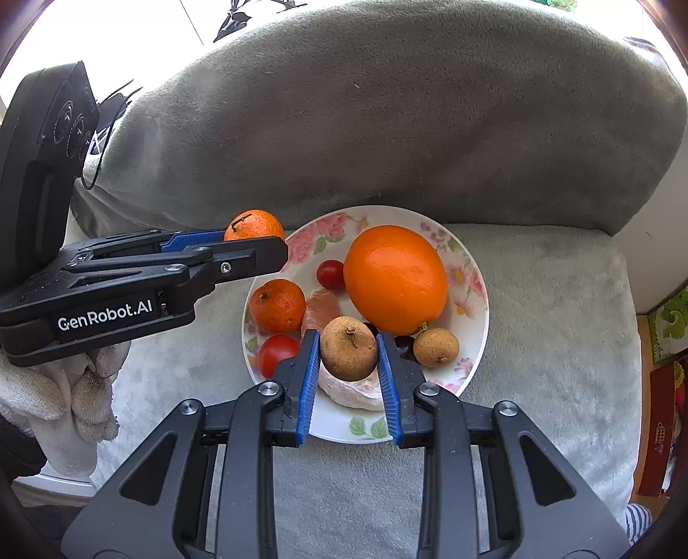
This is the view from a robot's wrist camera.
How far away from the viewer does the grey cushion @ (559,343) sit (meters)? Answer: 0.148 m
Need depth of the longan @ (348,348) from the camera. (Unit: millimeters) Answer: 104 mm
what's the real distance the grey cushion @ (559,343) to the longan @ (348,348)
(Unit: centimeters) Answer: 17.0 cm
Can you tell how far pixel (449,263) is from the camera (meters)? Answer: 0.183 m
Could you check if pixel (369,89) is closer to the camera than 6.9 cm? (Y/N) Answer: N
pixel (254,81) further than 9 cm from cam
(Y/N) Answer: Y
